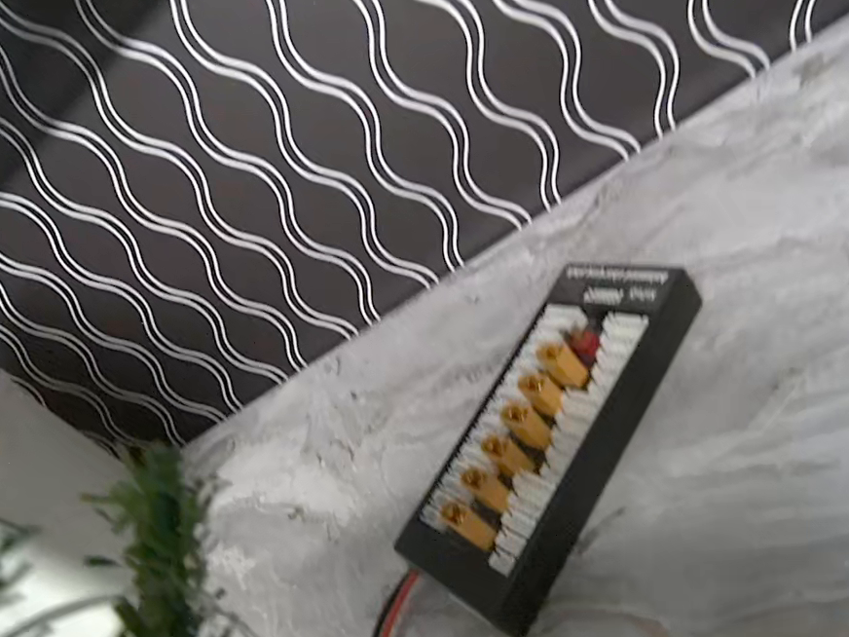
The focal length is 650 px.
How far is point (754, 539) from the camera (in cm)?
19.5
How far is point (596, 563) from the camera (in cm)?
22.5
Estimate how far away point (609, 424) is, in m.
0.24
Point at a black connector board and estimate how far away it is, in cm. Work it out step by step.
Pixel: (498, 518)
Edge pixels: (457, 595), (642, 267)
Size in pixels = √((642 − 457)² + (595 − 267)²) = 377 px
Actual size ≈ 14.2 cm
Distance = focal length × actual size / size in pixels = 650 × 14.2 / 377 = 24.5 cm
